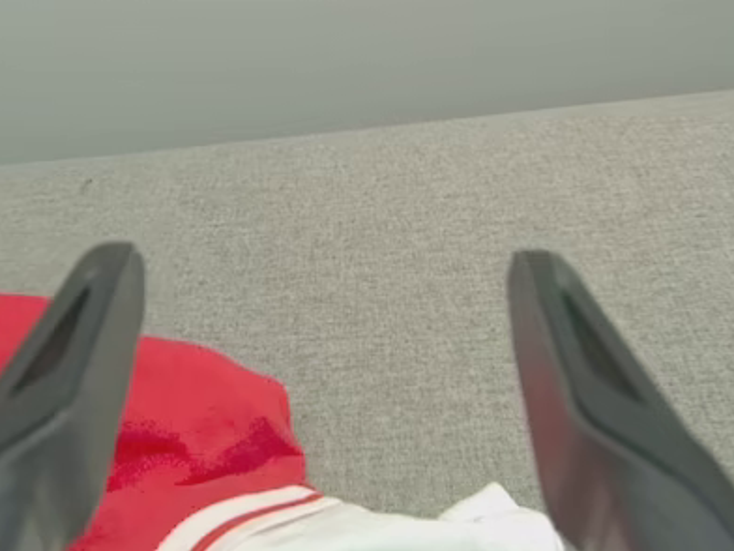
**Question:** What is the range offset of the spot at (592, 186) behind the spot at (135, 523)? Roughly is fine.
**Answer:** 16 centimeters more distance.

**Question:** Is the spot at (388, 430) nearer to the point the photo was taken from than the spot at (188, 12)?
**Answer:** yes

**Question:** Check whether the distance from the camera to the spot at (352, 83) is below 34 centimeters.
**Answer:** no

**Question:** I wonder if the spot at (693, 235) is further away from the camera than the spot at (146, 68).
**Answer:** no

**Question:** how far is it the spot at (135, 523) to the spot at (693, 235)
Roughly is fine.
**Answer:** Close to 24 centimeters.

**Question:** Estimate the true distance between the spot at (388, 430) and the spot at (188, 12). Roughly is fine.
**Answer:** roughly 42 centimeters

